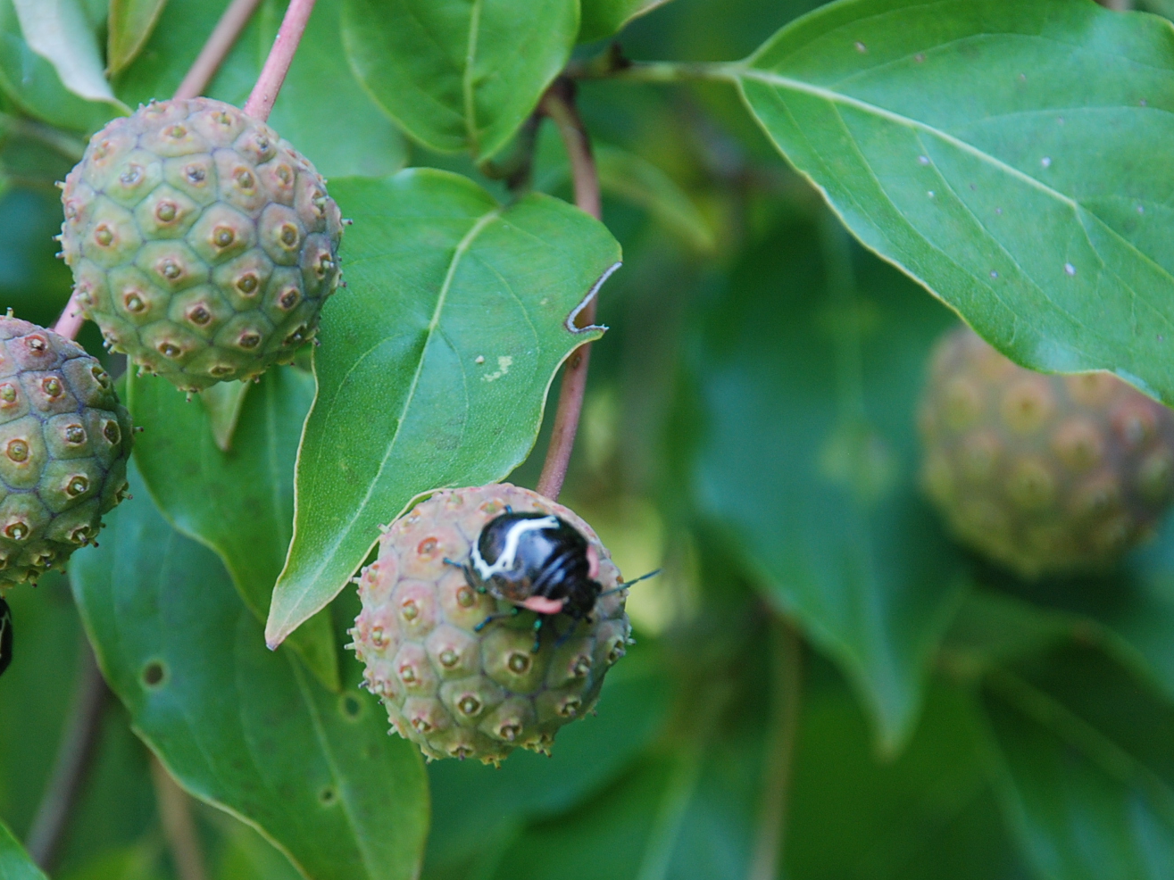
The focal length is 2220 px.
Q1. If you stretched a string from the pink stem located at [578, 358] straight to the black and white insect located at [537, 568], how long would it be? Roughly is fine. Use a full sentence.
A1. The real-world distance between the pink stem located at [578, 358] and the black and white insect located at [537, 568] is approximately 2 centimeters.

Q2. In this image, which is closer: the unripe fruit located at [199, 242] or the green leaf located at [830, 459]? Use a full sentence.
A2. From the camera's viewpoint, the closer of the unripe fruit located at [199, 242] and the green leaf located at [830, 459] is the unripe fruit.

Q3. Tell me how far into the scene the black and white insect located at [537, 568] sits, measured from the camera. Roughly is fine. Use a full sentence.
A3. From the lens, the black and white insect located at [537, 568] is about 13 centimeters away.

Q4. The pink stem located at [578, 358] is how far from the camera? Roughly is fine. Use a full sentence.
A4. The pink stem located at [578, 358] sits 14 centimeters from the camera.

